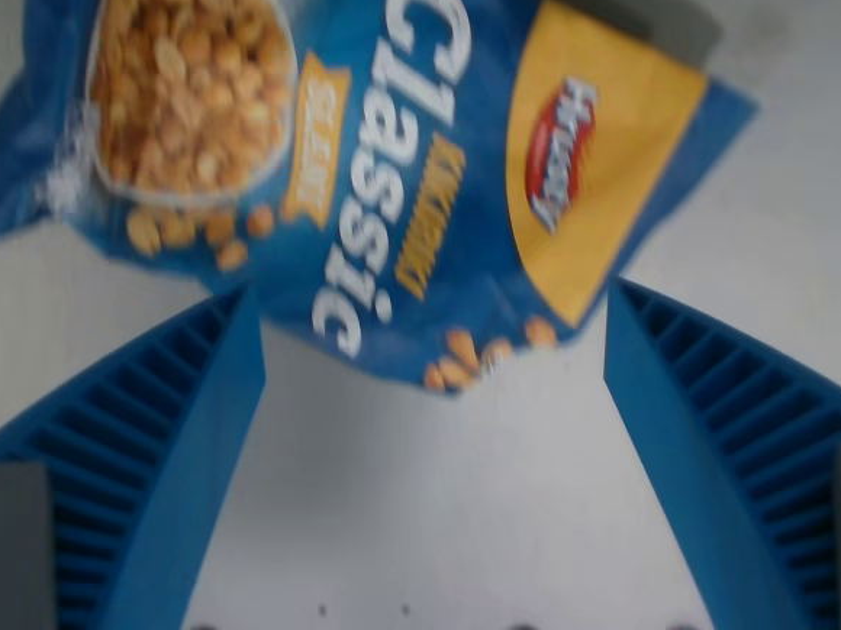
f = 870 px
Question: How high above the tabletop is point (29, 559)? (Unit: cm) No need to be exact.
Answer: ~23 cm.

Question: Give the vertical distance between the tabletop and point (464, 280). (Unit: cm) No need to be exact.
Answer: ~3 cm.

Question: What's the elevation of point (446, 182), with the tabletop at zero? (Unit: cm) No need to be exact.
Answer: ~2 cm.

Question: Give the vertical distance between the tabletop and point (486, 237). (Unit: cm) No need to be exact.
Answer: ~3 cm.

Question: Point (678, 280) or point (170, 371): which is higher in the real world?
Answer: Point (170, 371).

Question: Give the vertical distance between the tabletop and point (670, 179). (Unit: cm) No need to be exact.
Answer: ~3 cm.

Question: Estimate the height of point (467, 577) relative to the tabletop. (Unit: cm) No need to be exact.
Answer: ~0 cm.

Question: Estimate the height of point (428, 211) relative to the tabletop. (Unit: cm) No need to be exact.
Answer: ~2 cm.

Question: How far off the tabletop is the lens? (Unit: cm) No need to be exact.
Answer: ~30 cm.

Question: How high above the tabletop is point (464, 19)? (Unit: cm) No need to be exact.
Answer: ~2 cm.

